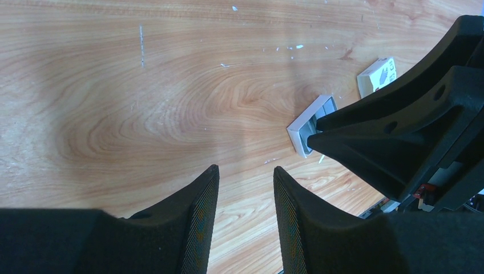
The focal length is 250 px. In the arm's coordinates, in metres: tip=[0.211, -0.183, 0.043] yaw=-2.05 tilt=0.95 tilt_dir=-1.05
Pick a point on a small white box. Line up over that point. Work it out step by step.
Small white box: pixel (378, 75)
Going straight down, the gripper lands at: (214, 159)
Error right in the picture ≈ 0.195 m
Error up in the picture ≈ 0.076 m
Picture right, in the arm's axes = (cos(yaw), sin(yaw)) = (cos(-2.05), sin(-2.05)) = (-0.461, -0.887)
Picture up, in the arm's axes = (-sin(yaw), cos(yaw)) = (0.887, -0.461)
Move = error right × picture right + error up × picture up = 0.195 × (-0.461, -0.887) + 0.076 × (0.887, -0.461) = (-0.022, -0.208) m
Target = tip + move = (0.211, -0.183) + (-0.022, -0.208) = (0.189, -0.391) m
Length of the move = √((-0.022)² + (-0.208)²) = 0.209 m
Already lined up (within 0.02 m)? 0.209 ≥ 0.02, so no
